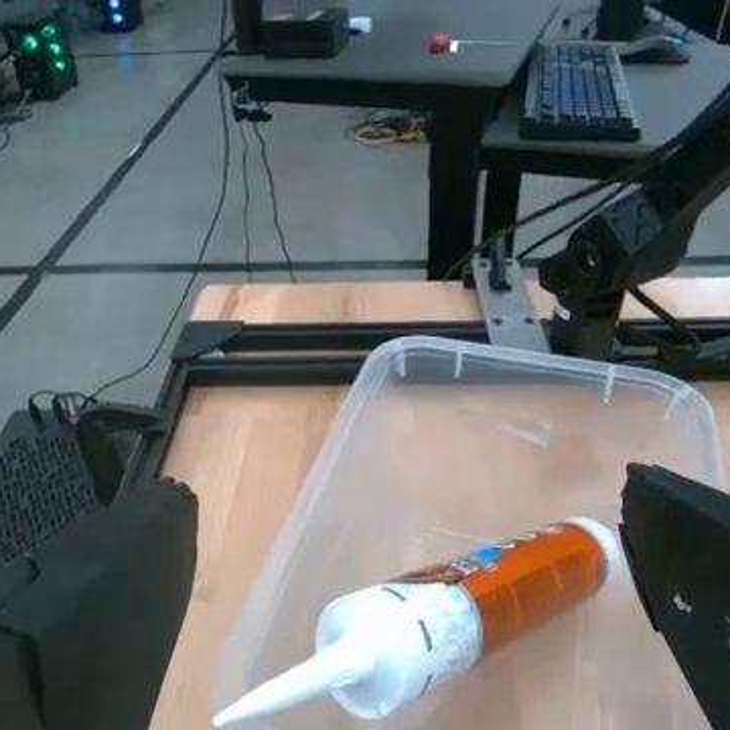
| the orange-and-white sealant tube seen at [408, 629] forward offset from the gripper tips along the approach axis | 115 millimetres |
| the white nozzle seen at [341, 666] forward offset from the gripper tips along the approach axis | 102 millimetres |
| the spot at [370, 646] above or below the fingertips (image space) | below |
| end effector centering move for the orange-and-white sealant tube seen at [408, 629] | right: 15 millimetres, down: 132 millimetres |
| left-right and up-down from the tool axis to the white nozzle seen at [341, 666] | left: 11 millimetres, down: 137 millimetres |
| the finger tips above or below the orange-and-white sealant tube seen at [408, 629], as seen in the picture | above |
